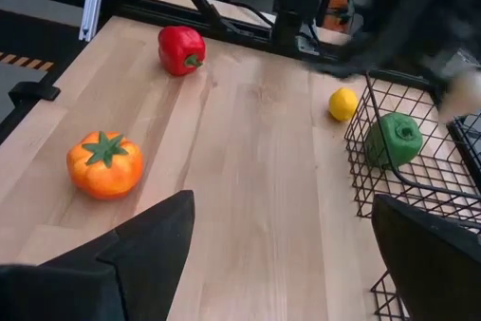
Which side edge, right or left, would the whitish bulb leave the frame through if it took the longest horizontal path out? left
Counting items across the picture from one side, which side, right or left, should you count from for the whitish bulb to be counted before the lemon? right
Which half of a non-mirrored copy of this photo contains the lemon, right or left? right
